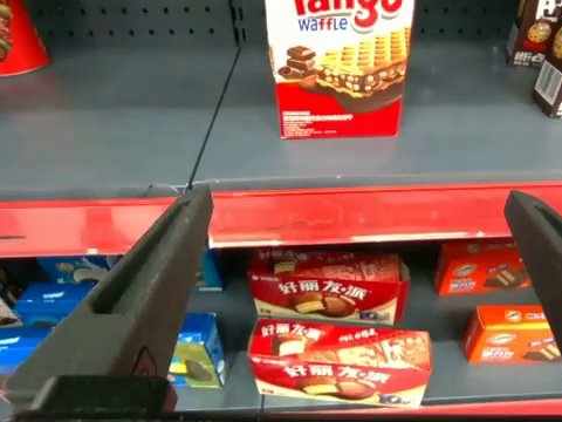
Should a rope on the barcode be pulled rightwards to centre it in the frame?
no
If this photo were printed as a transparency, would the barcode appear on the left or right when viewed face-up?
right
